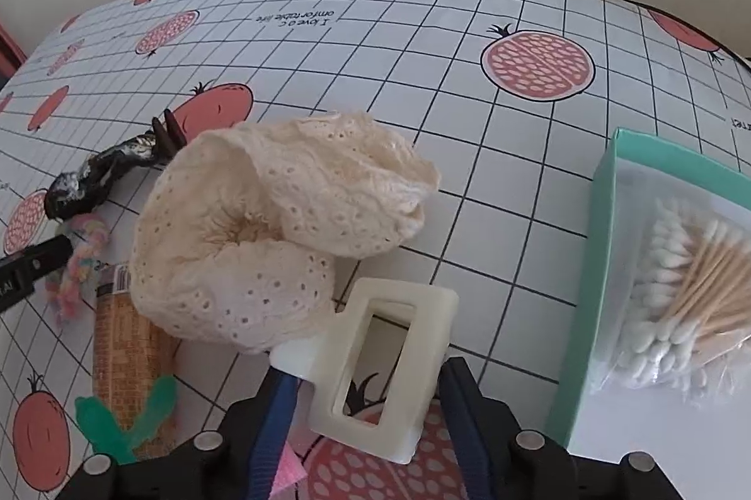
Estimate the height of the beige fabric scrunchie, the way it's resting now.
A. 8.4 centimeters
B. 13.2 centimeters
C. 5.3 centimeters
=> C
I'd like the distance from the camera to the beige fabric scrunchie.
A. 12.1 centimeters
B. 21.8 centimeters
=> A
